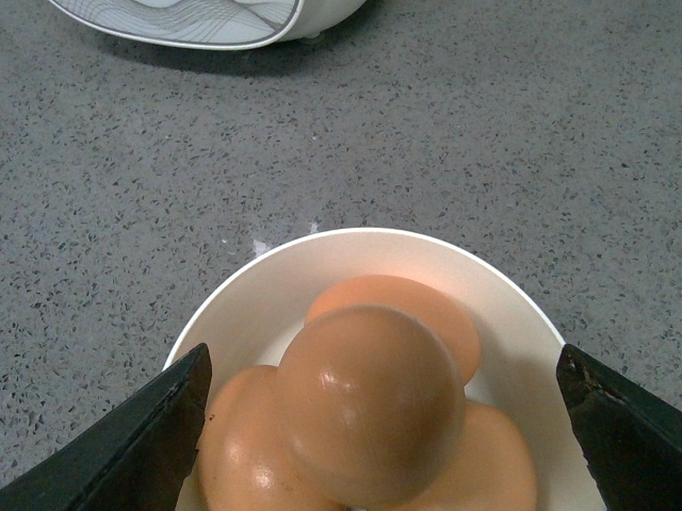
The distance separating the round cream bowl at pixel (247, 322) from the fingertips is 5 cm.
